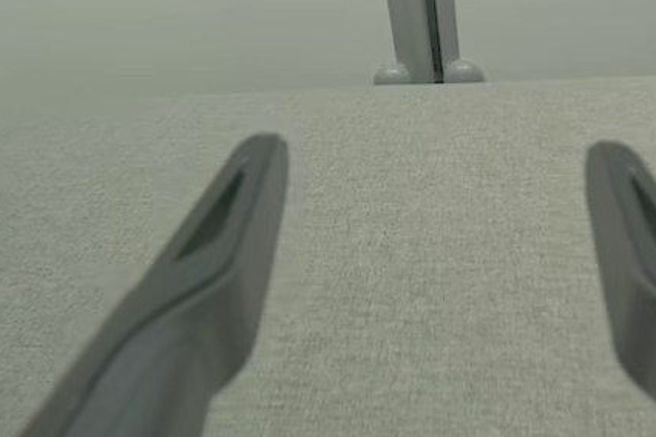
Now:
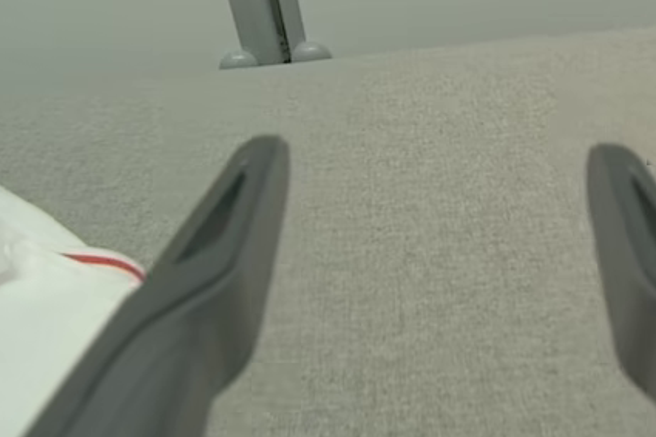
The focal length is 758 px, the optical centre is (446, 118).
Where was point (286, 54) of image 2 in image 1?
[438, 72]
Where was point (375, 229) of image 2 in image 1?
[587, 261]
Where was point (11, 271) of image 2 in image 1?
hidden
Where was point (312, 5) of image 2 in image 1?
[470, 25]
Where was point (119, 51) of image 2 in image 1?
[283, 61]
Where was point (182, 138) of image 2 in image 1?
[380, 153]
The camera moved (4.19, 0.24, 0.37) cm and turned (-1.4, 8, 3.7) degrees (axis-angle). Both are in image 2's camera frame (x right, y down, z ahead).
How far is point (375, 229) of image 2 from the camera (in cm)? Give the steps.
Same point in image 1: (587, 261)
Lens distortion: small
Corrected for the turn = (587, 261) rotated by (1.4, -8, -3.7) degrees = (487, 234)
Parallax in x = 487 − 375 = 112 px
Pixels from centre = 487 − 446 = 41 px
Depth = (focal length × move right − pixels from centre × move ahead) / parallax = (758 × 4.19 − 41 × 0.37) / 112 = (3176.02 − 15.17) / 112 = 3160.85 / 112 = 28.2 cm
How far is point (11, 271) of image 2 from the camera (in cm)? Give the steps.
Same point in image 1: hidden, so can't triangulate
Estimated depth ≈ 24.1 cm
